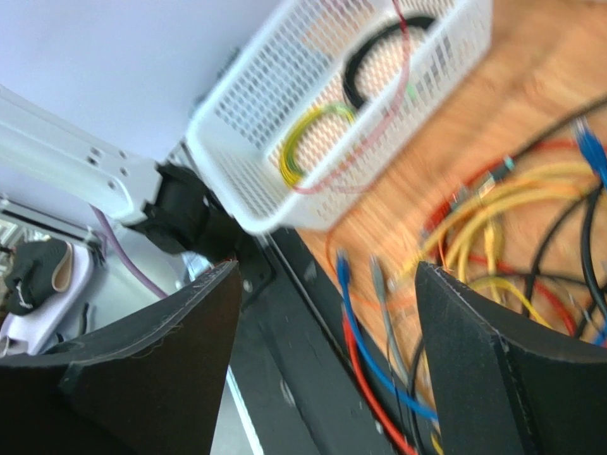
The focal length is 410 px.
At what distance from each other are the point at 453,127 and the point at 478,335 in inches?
14.68

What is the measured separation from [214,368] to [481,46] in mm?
417

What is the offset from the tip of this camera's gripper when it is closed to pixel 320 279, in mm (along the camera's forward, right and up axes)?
(310, 12, -42)

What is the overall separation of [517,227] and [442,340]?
266 mm

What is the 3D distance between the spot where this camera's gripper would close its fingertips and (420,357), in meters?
0.228

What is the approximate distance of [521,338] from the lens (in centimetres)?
7.6

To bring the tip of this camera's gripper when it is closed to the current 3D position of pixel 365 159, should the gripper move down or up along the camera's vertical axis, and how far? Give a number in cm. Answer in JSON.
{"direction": "up", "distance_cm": 8.4}

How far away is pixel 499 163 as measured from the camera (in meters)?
0.358

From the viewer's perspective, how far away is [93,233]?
790 millimetres

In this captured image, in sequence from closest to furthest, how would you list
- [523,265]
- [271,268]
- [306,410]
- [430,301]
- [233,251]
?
[430,301] → [523,265] → [306,410] → [271,268] → [233,251]

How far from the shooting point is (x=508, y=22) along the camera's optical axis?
1.377 ft

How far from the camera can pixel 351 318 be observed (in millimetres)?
377

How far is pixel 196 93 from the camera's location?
73.4cm

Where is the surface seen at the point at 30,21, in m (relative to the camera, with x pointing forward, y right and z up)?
(0.586, -0.379, 0.287)

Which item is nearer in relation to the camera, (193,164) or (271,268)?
(271,268)

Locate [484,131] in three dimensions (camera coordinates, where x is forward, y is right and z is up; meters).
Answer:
(0.388, 0.177, 0.094)

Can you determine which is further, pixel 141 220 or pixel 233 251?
pixel 233 251

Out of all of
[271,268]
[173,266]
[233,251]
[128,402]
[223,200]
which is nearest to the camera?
[128,402]

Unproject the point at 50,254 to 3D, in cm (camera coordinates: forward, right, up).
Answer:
(86.5, -51.9, -5.7)

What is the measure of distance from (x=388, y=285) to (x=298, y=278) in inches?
5.03

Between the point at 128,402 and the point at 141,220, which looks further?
the point at 141,220

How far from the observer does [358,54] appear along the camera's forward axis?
20.76 inches

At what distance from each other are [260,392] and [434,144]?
0.319m

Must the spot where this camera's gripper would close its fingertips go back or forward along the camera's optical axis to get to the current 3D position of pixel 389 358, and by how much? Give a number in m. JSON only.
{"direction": "forward", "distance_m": 0.202}

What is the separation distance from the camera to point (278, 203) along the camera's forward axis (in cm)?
48.0

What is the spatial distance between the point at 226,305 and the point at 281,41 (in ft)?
1.575

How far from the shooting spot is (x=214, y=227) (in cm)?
50.2
